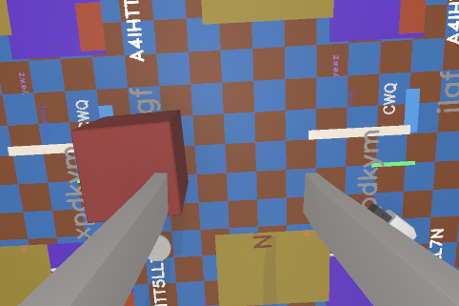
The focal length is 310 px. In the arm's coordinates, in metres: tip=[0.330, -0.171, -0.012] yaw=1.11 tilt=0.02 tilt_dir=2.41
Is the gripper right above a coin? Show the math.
Coin: at (160, 249)
Going straight down, the gripper lands at: (229, 158)
Offset right in the picture ≈ -0.044 m
Offset up in the picture ≈ -0.061 m
Picture right, in the arm's axes = (cos(yaw), sin(yaw)) = (cos(1.11), sin(1.11)) = (0.445, 0.896)
Picture up, in the arm's axes = (-sin(yaw), cos(yaw)) = (-0.896, 0.445)
Move = offset right × picture right + offset up × picture up = -0.044 × (0.445, 0.896) + (-0.061) × (-0.896, 0.445) = (0.035, -0.067) m
Goal = tip + move = (0.330, -0.171) + (0.035, -0.067) = (0.365, -0.238) m
Length of the move = √(0.035² + (-0.067)²) = 0.076 m
Lined up (within 0.02 m)? 0.076 ≥ 0.02, so no
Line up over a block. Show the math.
Block: at (129, 160)
Going straight down, the gripper lands at: (229, 158)
Offset right in the picture ≈ -0.050 m
Offset up in the picture ≈ 0.012 m
Picture right, in the arm's axes = (cos(yaw), sin(yaw)) = (cos(1.11), sin(1.11)) = (0.445, 0.896)
Picture up, in the arm's axes = (-sin(yaw), cos(yaw)) = (-0.896, 0.445)
Move = offset right × picture right + offset up × picture up = -0.050 × (0.445, 0.896) + 0.012 × (-0.896, 0.445) = (-0.033, -0.039) m
Goal = tip + move = (0.330, -0.171) + (-0.033, -0.039) = (0.297, -0.210) m
Length of the move = √((-0.033)² + (-0.039)²) = 0.051 m
Already lined up (within 0.02 m)? 0.051 ≥ 0.02, so no
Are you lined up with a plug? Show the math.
Plug: at (393, 220)
Going straight down, the gripper lands at: (229, 158)
Offset right in the picture ≈ 0.102 m
Offset up in the picture ≈ -0.037 m
Picture right, in the arm's axes = (cos(yaw), sin(yaw)) = (cos(1.11), sin(1.11)) = (0.445, 0.896)
Picture up, in the arm's axes = (-sin(yaw), cos(yaw)) = (-0.896, 0.445)
Move = offset right × picture right + offset up × picture up = 0.102 × (0.445, 0.896) + (-0.037) × (-0.896, 0.445) = (0.079, 0.075) m
Goal = tip + move = (0.330, -0.171) + (0.079, 0.075) = (0.409, -0.096) m
Length of the move = √(0.079² + 0.075²) = 0.109 m
Lined up (within 0.02 m)? 0.109 ≥ 0.02, so no
